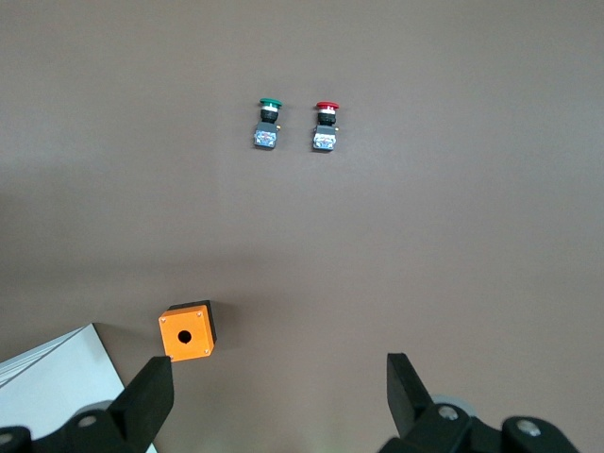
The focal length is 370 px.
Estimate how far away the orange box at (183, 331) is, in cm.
58.3
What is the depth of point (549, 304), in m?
0.70
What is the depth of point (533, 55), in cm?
64.5
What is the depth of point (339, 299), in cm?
67.2
